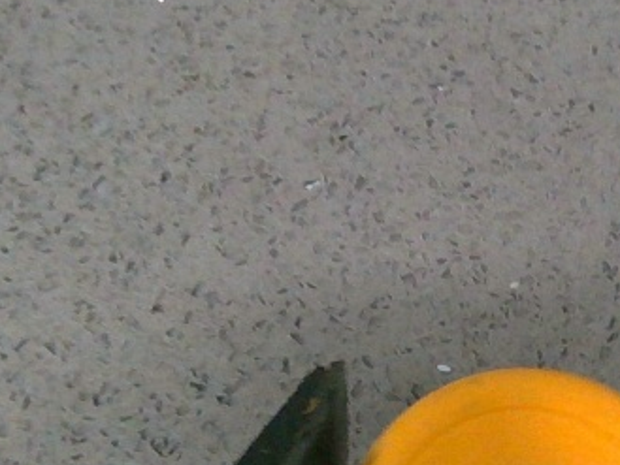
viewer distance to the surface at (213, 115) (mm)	195
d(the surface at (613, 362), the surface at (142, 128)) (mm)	126
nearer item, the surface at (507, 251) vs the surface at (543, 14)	surface at (507, 251)
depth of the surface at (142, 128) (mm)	196
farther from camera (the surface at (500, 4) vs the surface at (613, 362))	surface at (500, 4)
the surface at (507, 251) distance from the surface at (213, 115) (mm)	82
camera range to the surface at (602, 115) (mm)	180
